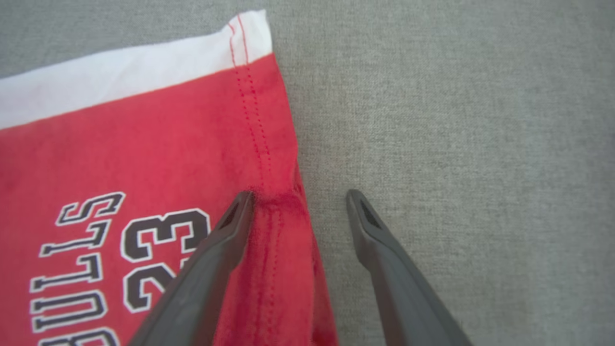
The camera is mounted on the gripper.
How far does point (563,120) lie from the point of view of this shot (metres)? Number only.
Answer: 0.102
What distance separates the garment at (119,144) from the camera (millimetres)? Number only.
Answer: 108
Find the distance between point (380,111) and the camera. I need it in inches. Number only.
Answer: 4.1
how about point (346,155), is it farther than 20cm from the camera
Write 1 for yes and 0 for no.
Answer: 0
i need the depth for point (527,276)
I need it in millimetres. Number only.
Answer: 91
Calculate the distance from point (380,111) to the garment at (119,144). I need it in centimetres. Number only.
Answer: 12.2
